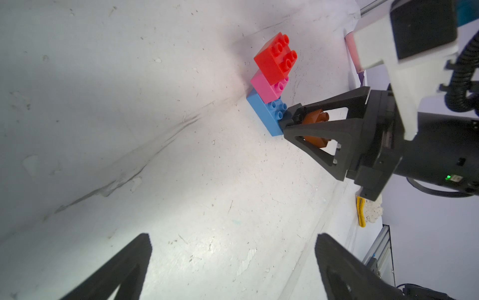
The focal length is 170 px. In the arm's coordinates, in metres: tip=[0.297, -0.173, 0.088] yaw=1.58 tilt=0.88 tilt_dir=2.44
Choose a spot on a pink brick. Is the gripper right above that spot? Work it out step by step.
Pink brick: pixel (270, 93)
Where the gripper would land: (187, 218)
Error right in the picture ≈ 0.072 m
Error up in the picture ≈ 0.117 m
Picture right, in the arm's axes = (cos(yaw), sin(yaw)) = (cos(1.58), sin(1.58)) = (-0.009, 1.000)
Picture up, in the arm's axes = (-sin(yaw), cos(yaw)) = (-1.000, -0.009)
Move = error right * picture right + error up * picture up = 0.072 * (-0.009, 1.000) + 0.117 * (-1.000, -0.009) = (-0.118, 0.071) m
New position = tip + move = (0.297, -0.173) + (-0.118, 0.071) = (0.179, -0.102) m
Length of the move = sqrt((-0.118)^2 + 0.071^2) = 0.138 m
Lined up (within 0.02 m)? 0.138 >= 0.02, so no
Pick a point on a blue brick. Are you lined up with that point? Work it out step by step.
Blue brick: pixel (270, 111)
Where the gripper would land: (187, 218)
Error right in the picture ≈ 0.091 m
Error up in the picture ≈ 0.106 m
Picture right, in the arm's axes = (cos(yaw), sin(yaw)) = (cos(1.58), sin(1.58)) = (-0.009, 1.000)
Picture up, in the arm's axes = (-sin(yaw), cos(yaw)) = (-1.000, -0.009)
Move = error right * picture right + error up * picture up = 0.091 * (-0.009, 1.000) + 0.106 * (-1.000, -0.009) = (-0.107, 0.090) m
New position = tip + move = (0.297, -0.173) + (-0.107, 0.090) = (0.190, -0.083) m
Length of the move = sqrt((-0.107)^2 + 0.090^2) = 0.140 m
Lined up (within 0.02 m)? 0.140 >= 0.02, so no
